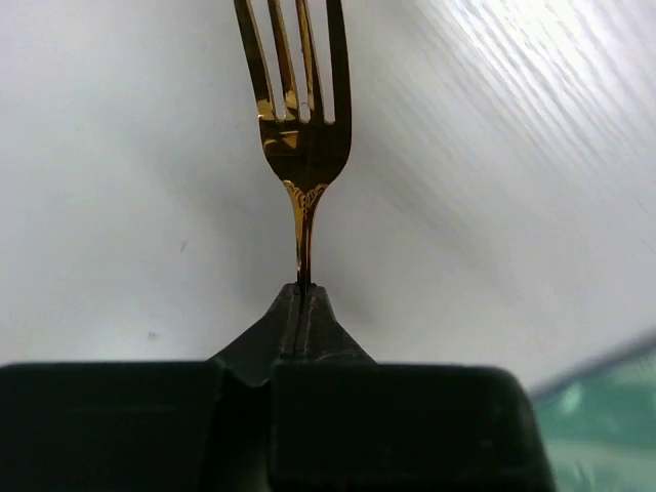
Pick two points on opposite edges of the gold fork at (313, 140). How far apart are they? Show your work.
Actual size ≈ 2.6 cm
Opposite edges: (264, 150), (350, 133)
Apparent size = √((350 - 264)² + (150 - 133)²) = 88 px
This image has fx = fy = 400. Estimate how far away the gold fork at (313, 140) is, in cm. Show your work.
Depth = focal length · actual size / apparent size = 400 · 2.6 / 88 = 11.8 cm
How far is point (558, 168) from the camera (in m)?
0.143
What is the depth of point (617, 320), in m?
0.169
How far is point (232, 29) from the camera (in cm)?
13.6
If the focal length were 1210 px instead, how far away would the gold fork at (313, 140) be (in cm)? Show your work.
Depth = focal length · actual size / apparent size = 1210 · 2.6 / 88 = 35.8 cm
